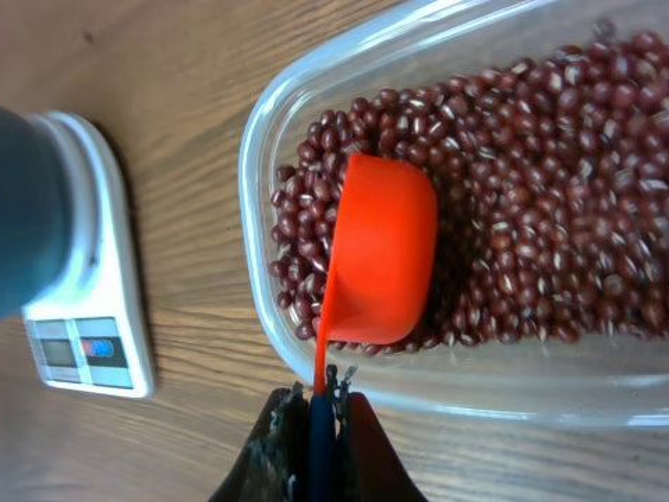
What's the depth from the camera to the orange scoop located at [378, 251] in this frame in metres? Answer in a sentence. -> By my estimate, the orange scoop located at [378, 251] is 0.126 m from the camera.
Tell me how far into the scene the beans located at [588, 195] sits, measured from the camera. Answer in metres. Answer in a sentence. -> In this image, the depth of the beans located at [588, 195] is roughly 0.140 m.
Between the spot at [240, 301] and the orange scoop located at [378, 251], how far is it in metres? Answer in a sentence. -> A string stretched from the orange scoop located at [378, 251] to the spot at [240, 301] would measure 0.168 m.
